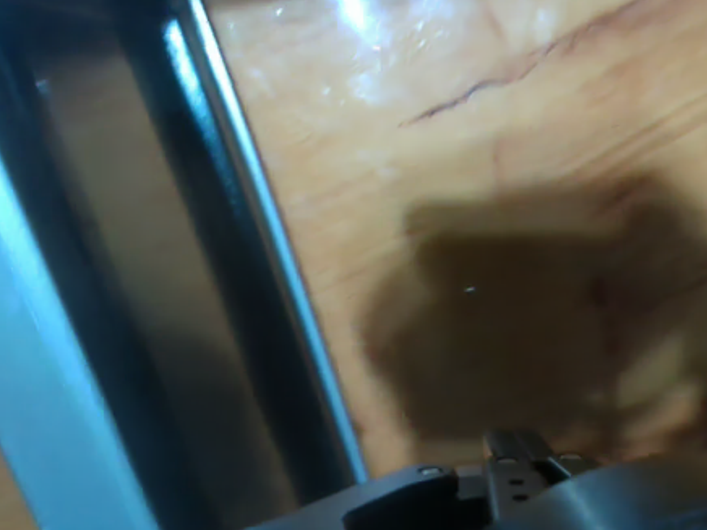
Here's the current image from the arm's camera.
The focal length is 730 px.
What is the depth value of the surface at (696, 279)? (in cm)
About 43.5 centimeters
Not the pixel distance, the real one: how far is the surface at (696, 279) from the surface at (641, 423)? (in cm)
About 9.9 centimeters
What's the distance from my viewpoint to the surface at (360, 93)? (in cm)
About 41.6 centimeters
Give me the depth of the surface at (664, 328). (in cm)
About 44.4 centimeters
At what distance from the camera does the surface at (328, 227) appear? (in cm)
About 43.6 centimeters
I need to know: is the surface at (641, 423) over 30 centimeters from the camera?
Yes
How far is the surface at (284, 260) to the surface at (213, 52)? (in cm)
About 12.3 centimeters
How far does the camera sit from the surface at (284, 260)? (in cm)
About 43.9 centimeters
